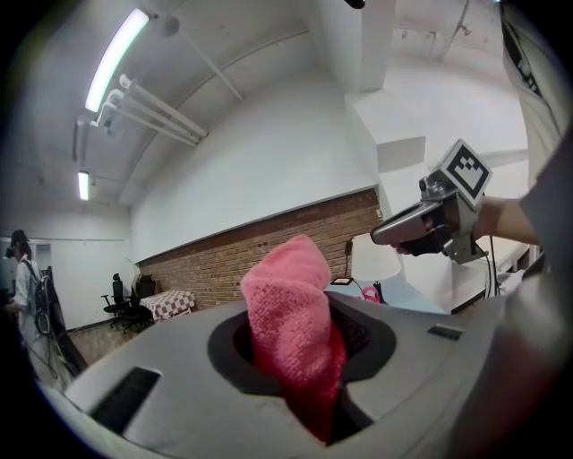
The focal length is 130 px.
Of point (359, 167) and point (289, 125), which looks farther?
point (289, 125)

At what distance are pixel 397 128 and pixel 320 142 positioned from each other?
23.07 inches

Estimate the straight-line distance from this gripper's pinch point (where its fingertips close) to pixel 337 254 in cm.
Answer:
102.5

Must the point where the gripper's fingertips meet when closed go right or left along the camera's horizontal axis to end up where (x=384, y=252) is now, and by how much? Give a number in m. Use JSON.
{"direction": "right", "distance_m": 0.342}

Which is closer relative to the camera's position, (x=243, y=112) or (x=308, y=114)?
(x=308, y=114)

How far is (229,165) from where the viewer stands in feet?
4.083

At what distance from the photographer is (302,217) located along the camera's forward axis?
3.779 feet

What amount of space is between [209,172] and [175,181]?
0.804m

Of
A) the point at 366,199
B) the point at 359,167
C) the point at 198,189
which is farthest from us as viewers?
the point at 198,189

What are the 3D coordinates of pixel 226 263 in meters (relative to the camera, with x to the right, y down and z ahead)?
(-0.741, 0.410, 1.373)

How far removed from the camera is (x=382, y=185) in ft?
2.600

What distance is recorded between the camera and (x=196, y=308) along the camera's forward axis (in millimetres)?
1521

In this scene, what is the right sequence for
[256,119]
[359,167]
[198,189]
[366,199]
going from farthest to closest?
[198,189]
[256,119]
[366,199]
[359,167]

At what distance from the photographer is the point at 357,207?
102.3 cm

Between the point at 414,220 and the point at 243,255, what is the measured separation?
1380 millimetres

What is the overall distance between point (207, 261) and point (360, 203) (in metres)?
1.771

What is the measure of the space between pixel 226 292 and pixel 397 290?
5.262 feet

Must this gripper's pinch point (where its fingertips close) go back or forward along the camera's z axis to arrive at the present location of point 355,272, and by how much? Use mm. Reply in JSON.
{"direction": "forward", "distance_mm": 396}

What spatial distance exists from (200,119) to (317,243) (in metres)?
2.268

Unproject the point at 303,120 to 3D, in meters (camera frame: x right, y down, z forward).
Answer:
(0.097, -0.950, 1.029)

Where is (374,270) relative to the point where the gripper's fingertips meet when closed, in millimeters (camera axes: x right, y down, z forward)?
(300, 114, 341)

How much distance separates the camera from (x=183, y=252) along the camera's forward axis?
1.620 meters

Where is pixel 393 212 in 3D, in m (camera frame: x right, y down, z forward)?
(0.663, -0.087, 0.769)

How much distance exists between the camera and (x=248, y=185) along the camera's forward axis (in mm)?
1163

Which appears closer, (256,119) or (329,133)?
(329,133)

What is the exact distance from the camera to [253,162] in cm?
115.7

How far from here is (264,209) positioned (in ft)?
3.632
